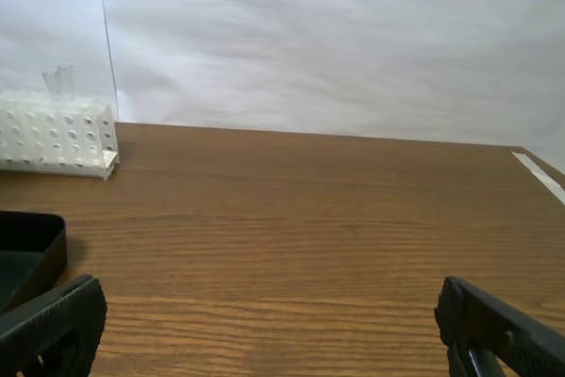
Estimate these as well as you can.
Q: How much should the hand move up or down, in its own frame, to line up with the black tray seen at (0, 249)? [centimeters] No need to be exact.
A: down by 14 cm
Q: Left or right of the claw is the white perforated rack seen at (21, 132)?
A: left
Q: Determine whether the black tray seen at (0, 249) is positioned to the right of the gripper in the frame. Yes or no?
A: no
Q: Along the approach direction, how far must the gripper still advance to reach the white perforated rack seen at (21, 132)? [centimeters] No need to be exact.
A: 32 cm
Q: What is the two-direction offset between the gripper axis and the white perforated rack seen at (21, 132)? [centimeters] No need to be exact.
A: left by 31 cm, then down by 6 cm
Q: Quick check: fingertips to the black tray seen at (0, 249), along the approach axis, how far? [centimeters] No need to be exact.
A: 19 cm
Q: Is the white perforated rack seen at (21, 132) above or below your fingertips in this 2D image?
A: above
